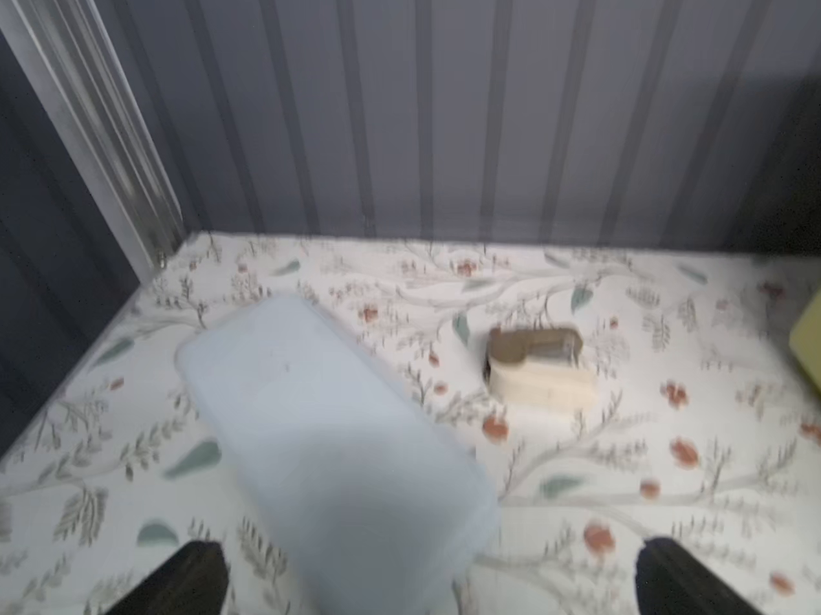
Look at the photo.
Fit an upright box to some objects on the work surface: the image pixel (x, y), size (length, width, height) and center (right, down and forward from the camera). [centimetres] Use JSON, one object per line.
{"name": "small beige stapler", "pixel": [542, 367], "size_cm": [6.1, 4.3, 2.5], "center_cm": [7.7, 3.9, 26.6]}

